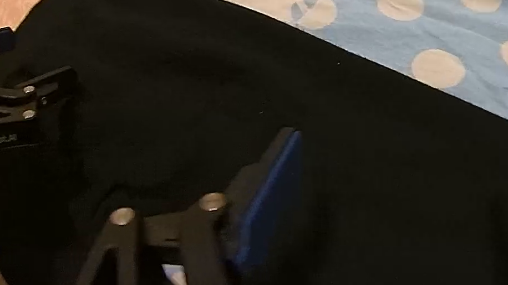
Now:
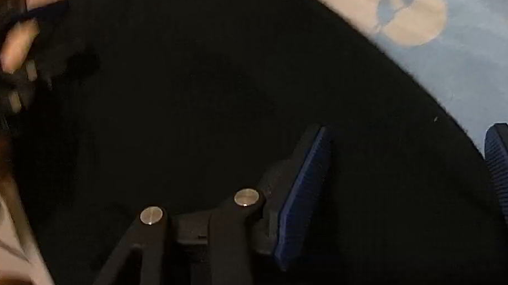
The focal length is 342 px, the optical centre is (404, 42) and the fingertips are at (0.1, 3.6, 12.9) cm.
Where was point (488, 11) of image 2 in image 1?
[363, 3]
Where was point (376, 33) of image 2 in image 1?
[293, 26]
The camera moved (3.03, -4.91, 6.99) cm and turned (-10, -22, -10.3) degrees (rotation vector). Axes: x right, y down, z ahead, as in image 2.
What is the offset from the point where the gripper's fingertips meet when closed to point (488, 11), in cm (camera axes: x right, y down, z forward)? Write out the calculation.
Match in image 1: (363, 3)
Lens distortion: small
Without the rotation = (363, 3) rotated by (10, 22, 10.3) degrees = (511, -57)
Parallax in y = -57 − 11 = -68 px
Pixels from centre = -57 − 42 = -99 px
Depth = (focal length × move down − pixels from centre × move ahead) ÷ parallax = (342 × (-4.91) − (-99) × 6.99) ÷ (-68) = (-1679.22 − (-692.01)) ÷ (-68) = -987.21 ÷ (-68) = 14.5 cm
Right of the camera = (x − centre x) × depth ÷ focal length = (488 − 404) × 14.5 ÷ 342 = 3.6 cm
Down from the camera = (y − centre y) × depth ÷ focal length = (11 − 42) × 14.5 ÷ 342 = -1.3 cm
Offset = (right, down, depth) − fingertips = (3.6, -1.3, 14.5) − (0.1, 3.6, 12.9) = (3.5, -4.9, 1.6) cm
Is that point where the fingertips would close? no
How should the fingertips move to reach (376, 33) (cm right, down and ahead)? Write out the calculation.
Match in image 1: (293, 26)
Lens distortion: small
Without the rotation = (293, 26) rotated by (10, 22, 10.3) degrees = (436, -41)
Parallax in y = -41 − 33 = -74 px
Pixels from centre = -41 − 42 = -83 px
Depth = (focal length × move down − pixels from centre × move ahead) ÷ parallax = (342 × (-4.91) − (-83) × 6.99) ÷ (-74) = (-1679.22 − (-580.17)) ÷ (-74) = -1099.05 ÷ (-74) = 14.9 cm
Right of the camera = (x − centre x) × depth ÷ focal length = (376 − 404) × 14.9 ÷ 342 = -1.2 cm
Down from the camera = (y − centre y) × depth ÷ focal length = (33 − 42) × 14.9 ÷ 342 = -0.4 cm
Offset = (right, down, depth) − fingertips = (-1.2, -0.4, 14.9) − (0.1, 3.6, 12.9) = (-1.3, -4.0, 2.0) cm
Is that point where the fingertips would close? no
